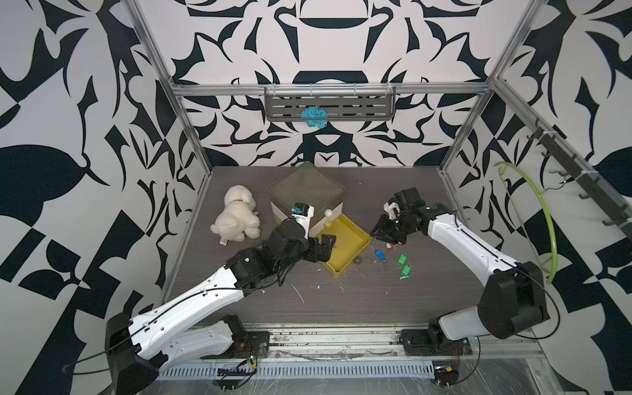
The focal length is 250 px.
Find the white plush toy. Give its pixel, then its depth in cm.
(239, 216), 92.4 cm
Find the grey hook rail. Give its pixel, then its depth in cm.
(553, 147), 66.3 cm
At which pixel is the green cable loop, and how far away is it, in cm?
(552, 270), 65.2 cm
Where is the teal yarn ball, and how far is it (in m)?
(312, 111), 0.927 m
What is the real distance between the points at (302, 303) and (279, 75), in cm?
81.3
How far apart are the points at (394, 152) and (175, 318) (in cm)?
108.9
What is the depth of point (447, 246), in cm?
56.4
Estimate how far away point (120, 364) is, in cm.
37.5
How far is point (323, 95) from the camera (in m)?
0.952
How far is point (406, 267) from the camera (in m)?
0.911
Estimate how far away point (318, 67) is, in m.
0.906
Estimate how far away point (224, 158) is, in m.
1.215
